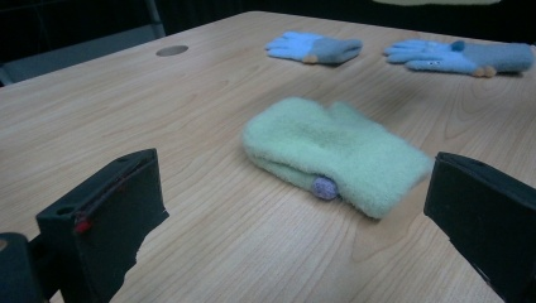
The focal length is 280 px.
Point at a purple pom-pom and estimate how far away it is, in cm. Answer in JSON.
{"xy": [324, 186], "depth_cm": 16.0}
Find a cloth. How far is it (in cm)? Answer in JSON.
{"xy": [307, 142], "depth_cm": 18.0}
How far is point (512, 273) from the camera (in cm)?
6.5
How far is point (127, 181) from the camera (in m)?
0.07
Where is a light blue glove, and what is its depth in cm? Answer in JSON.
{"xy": [307, 47], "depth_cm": 34.9}
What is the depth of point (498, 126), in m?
0.21
